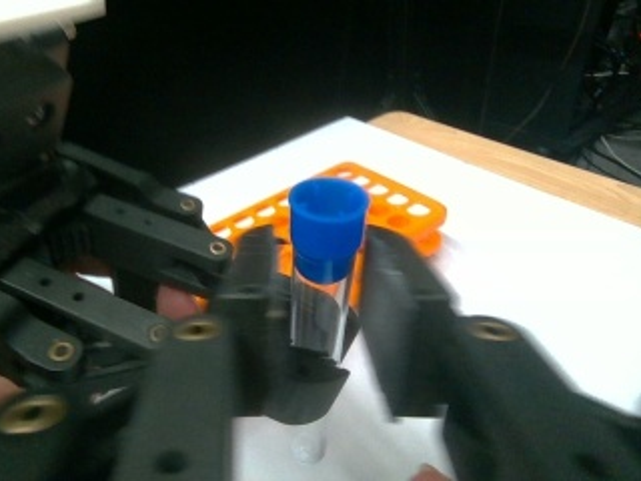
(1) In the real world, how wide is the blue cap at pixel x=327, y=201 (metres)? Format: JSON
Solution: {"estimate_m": 0.012}
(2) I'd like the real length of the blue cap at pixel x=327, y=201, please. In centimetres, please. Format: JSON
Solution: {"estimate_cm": 1.9}
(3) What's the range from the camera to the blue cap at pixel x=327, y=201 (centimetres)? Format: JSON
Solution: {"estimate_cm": 7.7}
